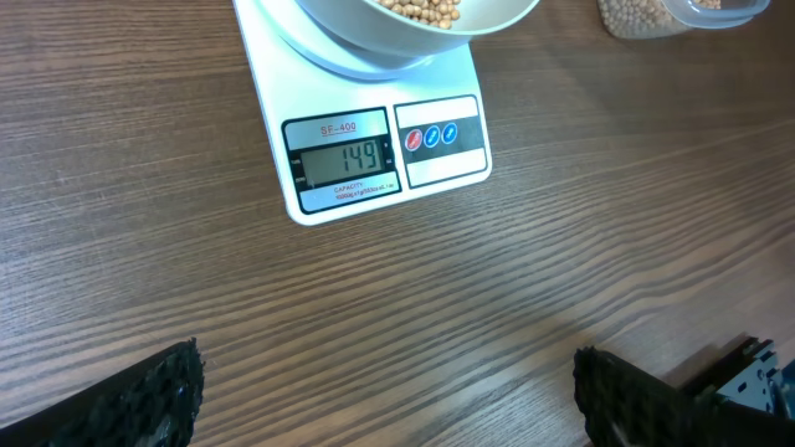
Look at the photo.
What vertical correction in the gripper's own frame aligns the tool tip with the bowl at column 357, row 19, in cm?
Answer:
up by 7.6 cm
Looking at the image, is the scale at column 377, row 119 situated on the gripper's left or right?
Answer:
left
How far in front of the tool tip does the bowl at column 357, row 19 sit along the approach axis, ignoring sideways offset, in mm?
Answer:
136 mm
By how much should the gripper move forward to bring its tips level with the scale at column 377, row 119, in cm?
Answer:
18.5 cm
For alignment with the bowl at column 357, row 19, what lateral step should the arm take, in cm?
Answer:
left by 1.9 cm
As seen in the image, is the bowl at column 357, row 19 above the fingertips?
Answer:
yes
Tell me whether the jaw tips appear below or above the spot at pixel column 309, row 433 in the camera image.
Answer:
above
